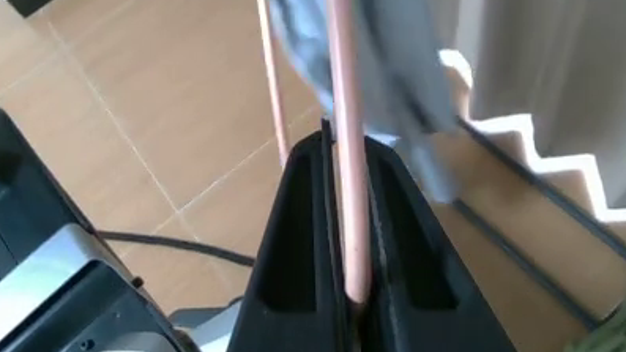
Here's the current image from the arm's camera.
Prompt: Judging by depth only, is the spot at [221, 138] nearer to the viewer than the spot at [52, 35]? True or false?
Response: True

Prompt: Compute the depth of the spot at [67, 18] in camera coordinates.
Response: Around 1.84 m

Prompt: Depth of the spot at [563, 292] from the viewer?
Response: Around 1.03 m

